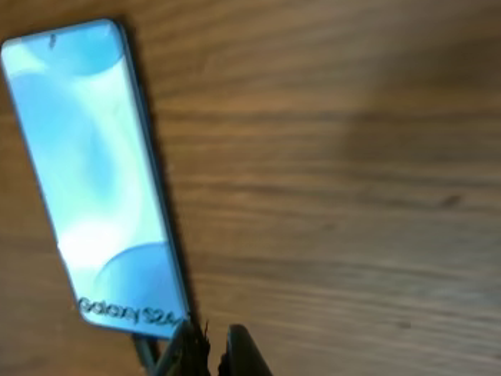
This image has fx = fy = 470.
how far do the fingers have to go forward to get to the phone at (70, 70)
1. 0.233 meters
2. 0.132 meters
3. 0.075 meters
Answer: 2.
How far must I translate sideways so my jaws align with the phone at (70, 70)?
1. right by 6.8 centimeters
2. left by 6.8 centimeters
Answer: 2.
